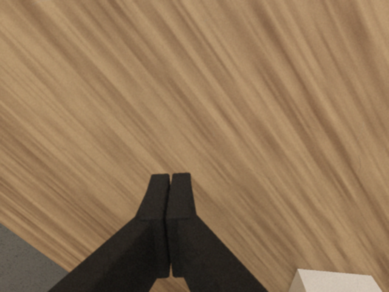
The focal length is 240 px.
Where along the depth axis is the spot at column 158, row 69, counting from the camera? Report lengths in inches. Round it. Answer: About 4 inches
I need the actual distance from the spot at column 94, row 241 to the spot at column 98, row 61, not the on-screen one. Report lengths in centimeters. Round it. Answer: About 11 centimeters
